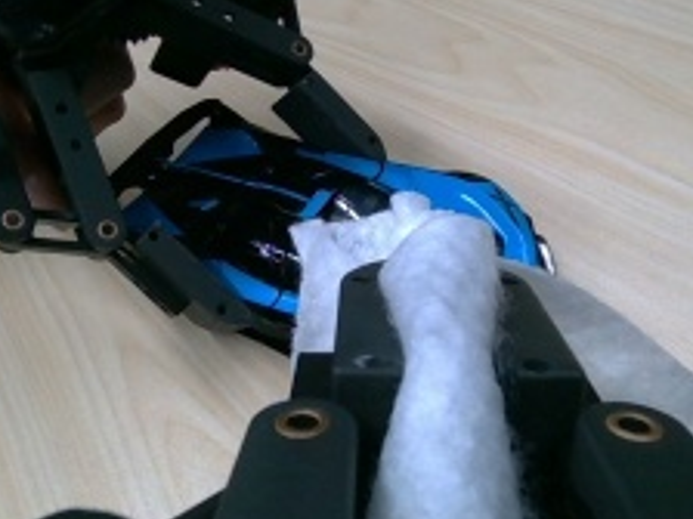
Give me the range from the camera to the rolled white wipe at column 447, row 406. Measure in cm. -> About 7.5 centimeters from the camera.
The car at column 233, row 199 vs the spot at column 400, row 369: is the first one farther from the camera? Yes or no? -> yes
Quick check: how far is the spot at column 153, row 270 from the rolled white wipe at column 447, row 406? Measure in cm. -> About 12.6 centimeters, straight-line.
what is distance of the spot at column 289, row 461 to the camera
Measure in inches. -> 2.5 inches.
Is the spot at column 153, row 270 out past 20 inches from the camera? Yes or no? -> no
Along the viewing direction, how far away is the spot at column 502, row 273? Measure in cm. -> 11.0 centimeters from the camera.
